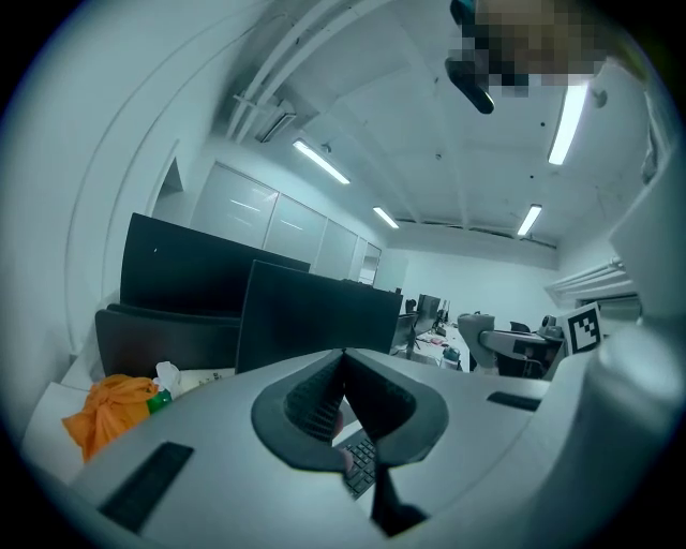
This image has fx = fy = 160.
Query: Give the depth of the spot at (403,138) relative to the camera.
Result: About 215.2 centimetres.
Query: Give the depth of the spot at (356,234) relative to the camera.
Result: About 429.0 centimetres.
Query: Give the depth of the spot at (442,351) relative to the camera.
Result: About 125.0 centimetres.
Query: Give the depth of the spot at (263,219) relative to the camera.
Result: About 251.7 centimetres.
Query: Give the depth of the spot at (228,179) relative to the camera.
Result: About 198.4 centimetres.
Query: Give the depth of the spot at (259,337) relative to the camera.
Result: About 27.4 centimetres.
